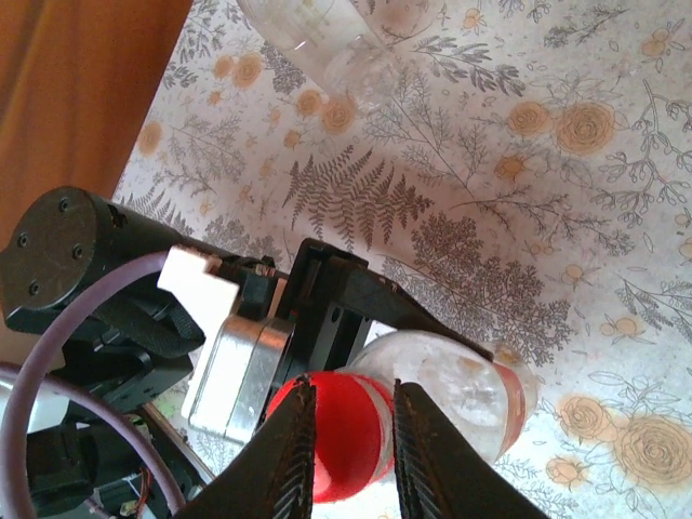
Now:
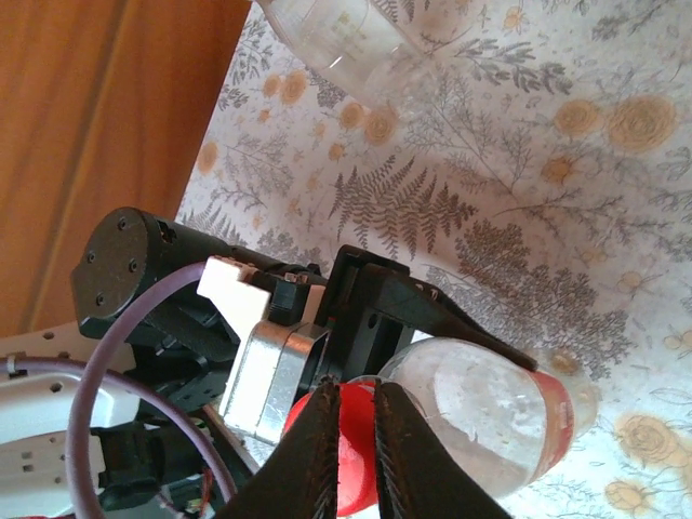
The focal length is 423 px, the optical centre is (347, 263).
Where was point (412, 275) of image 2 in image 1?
[369, 266]
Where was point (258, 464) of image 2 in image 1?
[204, 460]
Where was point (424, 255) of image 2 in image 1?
[380, 246]
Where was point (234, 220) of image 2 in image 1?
[179, 205]
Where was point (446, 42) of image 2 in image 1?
[406, 37]
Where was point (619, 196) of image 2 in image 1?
[564, 194]
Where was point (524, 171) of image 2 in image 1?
[479, 167]
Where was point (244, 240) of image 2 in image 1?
[191, 227]
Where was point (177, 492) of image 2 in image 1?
[110, 495]
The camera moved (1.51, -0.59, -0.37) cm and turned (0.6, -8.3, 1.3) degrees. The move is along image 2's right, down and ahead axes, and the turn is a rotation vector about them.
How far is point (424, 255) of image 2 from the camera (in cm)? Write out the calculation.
Same point in image 1: (380, 246)
Lens distortion: small
Corrected for the turn = (380, 246) rotated by (-0.6, 8.3, -1.3) degrees = (442, 249)
Disparity in x = 442 - 424 = 18 px
Pixels from centre = 442 - 347 = 95 px
Depth = (focal length * move right - pixels from centre * move ahead) / disparity = (423 * 1.51 - 95 * (-0.37)) / 18 = (638.73 - (-35.15)) / 18 = 673.88 / 18 = 37.4 cm
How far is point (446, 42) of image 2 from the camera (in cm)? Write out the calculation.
Same point in image 1: (406, 37)
Lens distortion: small
Corrected for the turn = (406, 37) rotated by (-0.6, 8.3, -1.3) degrees = (464, 34)
Disparity in x = 464 - 446 = 18 px
Pixels from centre = 464 - 347 = 117 px
Depth = (focal length * move right - pixels from centre * move ahead) / disparity = (423 * 1.51 - 117 * (-0.37)) / 18 = (638.73 - (-43.29)) / 18 = 682.02 / 18 = 37.9 cm
